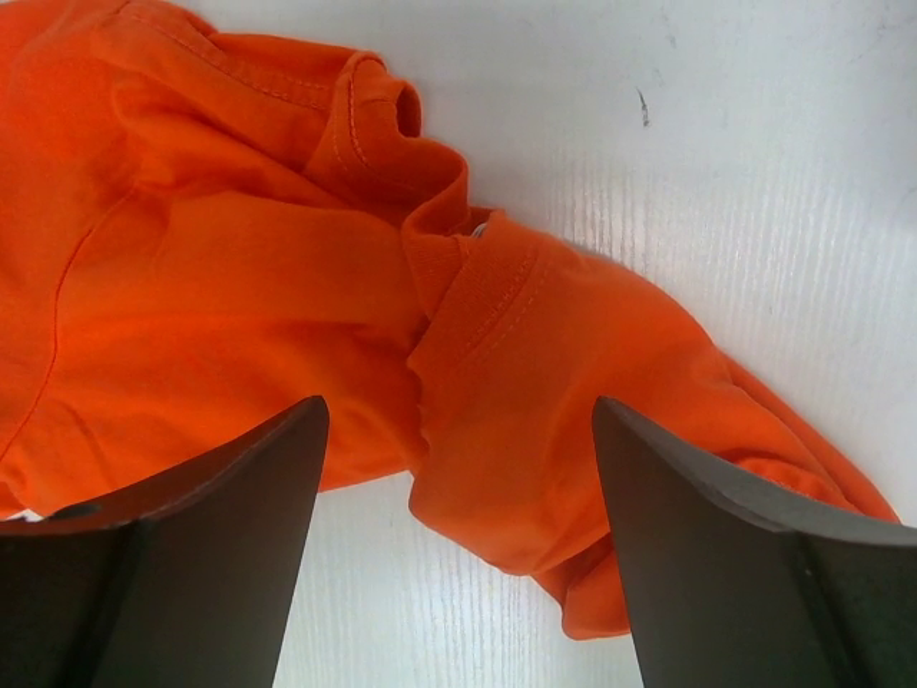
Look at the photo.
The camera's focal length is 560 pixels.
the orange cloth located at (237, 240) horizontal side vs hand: left
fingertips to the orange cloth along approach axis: 6.9 cm
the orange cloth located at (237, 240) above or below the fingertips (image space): above
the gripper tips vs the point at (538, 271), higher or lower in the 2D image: lower
